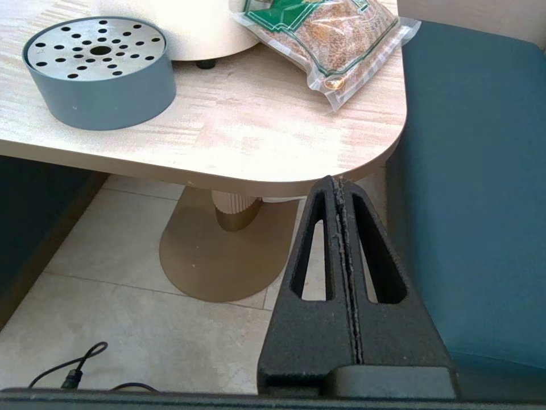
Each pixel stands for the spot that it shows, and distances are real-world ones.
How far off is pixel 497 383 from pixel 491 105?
26.13 inches

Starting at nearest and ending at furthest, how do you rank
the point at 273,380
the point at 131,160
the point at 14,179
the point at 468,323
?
the point at 273,380 → the point at 131,160 → the point at 468,323 → the point at 14,179

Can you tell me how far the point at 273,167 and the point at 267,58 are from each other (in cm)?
17.3

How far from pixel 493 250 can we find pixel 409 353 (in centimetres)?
65.6

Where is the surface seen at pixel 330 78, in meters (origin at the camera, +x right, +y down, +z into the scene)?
(0.056, -0.122, 0.347)

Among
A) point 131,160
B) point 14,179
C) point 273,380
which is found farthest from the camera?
point 14,179

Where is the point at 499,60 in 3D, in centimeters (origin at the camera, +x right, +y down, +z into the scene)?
(67.0, -43.0, 101.8)

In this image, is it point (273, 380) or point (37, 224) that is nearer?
point (273, 380)

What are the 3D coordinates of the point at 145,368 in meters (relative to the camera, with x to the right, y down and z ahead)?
(-0.293, 0.380, 0.865)

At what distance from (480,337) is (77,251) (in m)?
1.02

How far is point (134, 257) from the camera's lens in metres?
1.06

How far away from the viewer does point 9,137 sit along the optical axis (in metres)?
0.32

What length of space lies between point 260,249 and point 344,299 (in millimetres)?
978

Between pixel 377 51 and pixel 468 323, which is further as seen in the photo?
pixel 468 323

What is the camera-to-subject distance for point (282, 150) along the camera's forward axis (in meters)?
0.32

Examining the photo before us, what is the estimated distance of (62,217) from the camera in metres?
1.03

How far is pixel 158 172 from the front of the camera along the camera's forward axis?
30.6 cm

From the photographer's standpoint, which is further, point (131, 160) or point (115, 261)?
point (115, 261)

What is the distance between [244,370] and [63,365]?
1.374ft

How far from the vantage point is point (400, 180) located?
2.609ft

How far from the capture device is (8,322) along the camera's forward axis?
36.86 inches

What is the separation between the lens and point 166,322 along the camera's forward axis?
0.94 metres

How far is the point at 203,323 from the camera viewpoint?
93.1 centimetres
